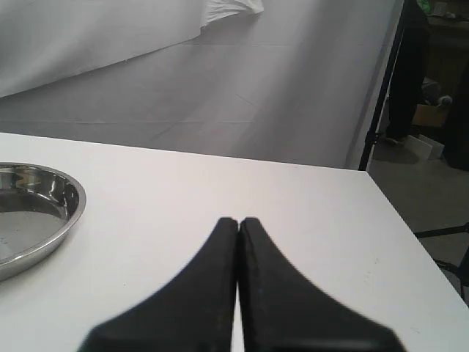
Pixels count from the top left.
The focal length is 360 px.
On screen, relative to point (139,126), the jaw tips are lower.
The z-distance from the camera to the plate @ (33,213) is 18.9 inches.
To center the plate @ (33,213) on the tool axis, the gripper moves 10.3 inches to the left and 6.2 inches down.
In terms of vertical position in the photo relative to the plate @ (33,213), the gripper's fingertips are further down.
